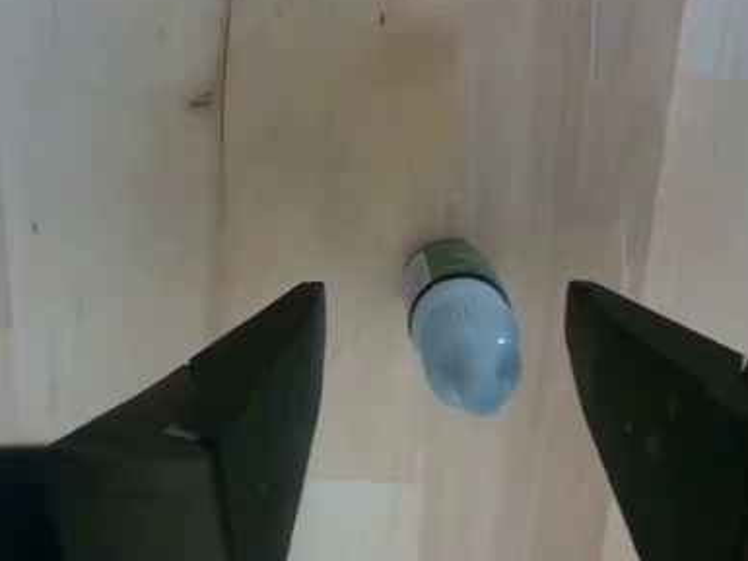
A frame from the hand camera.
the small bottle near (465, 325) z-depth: 97 millimeters.
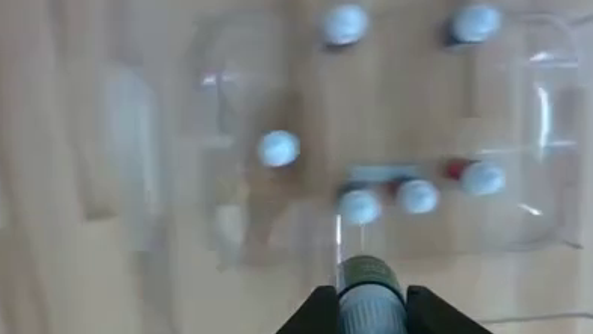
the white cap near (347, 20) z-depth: 239 millimeters.
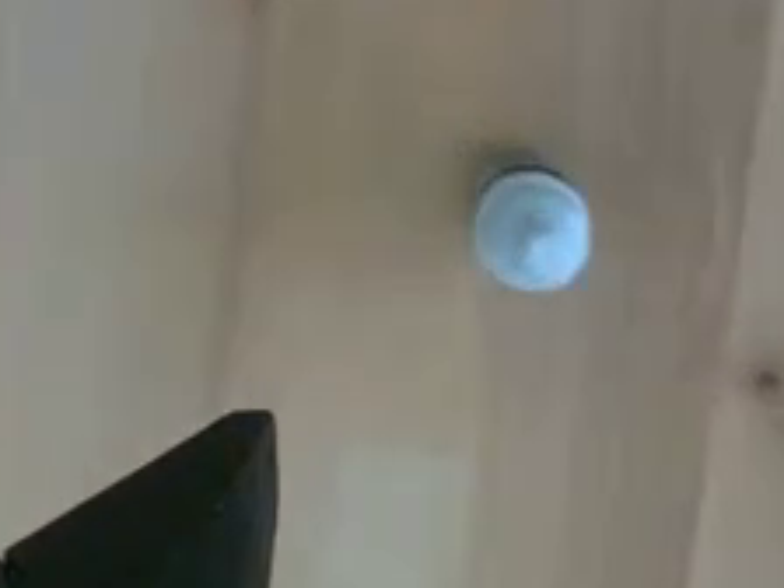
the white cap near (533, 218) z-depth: 164 millimeters.
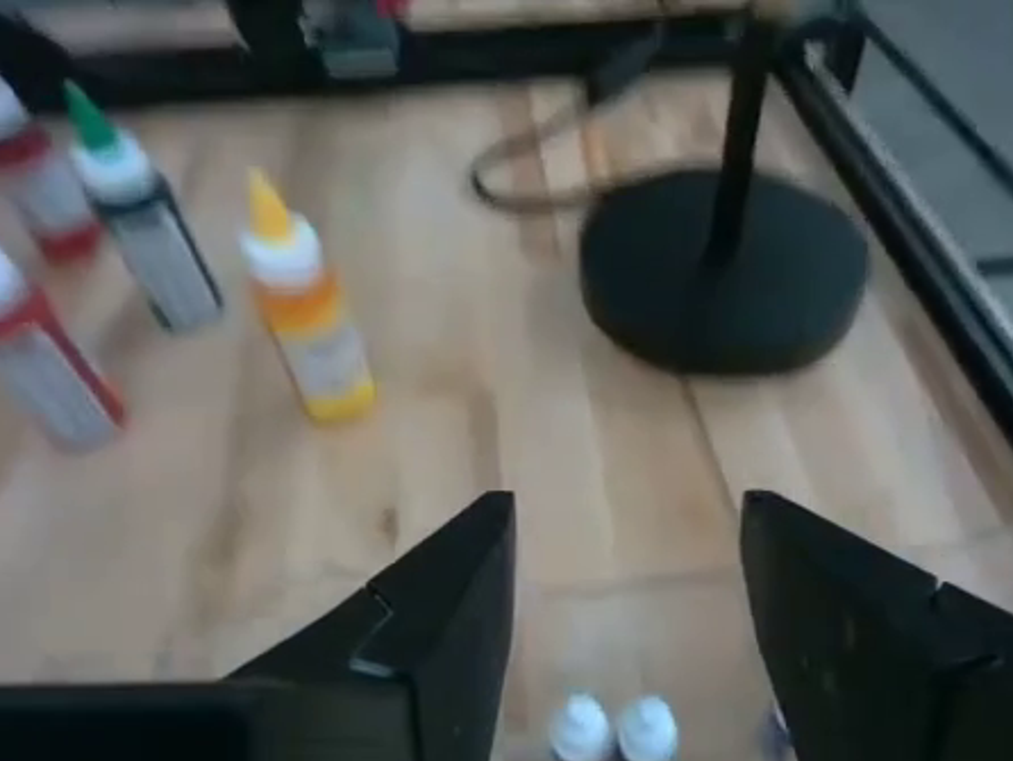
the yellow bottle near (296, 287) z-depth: 284 millimeters.
